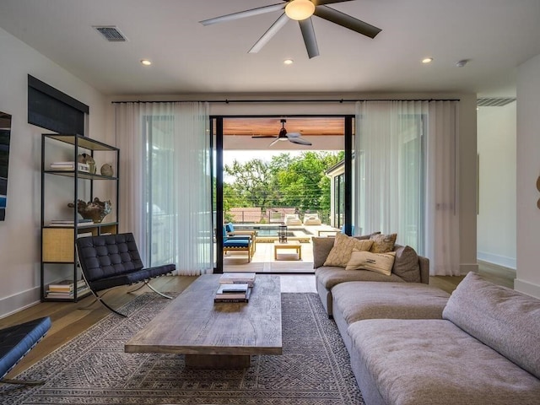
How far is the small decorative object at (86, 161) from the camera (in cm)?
381.2
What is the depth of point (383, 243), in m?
3.195
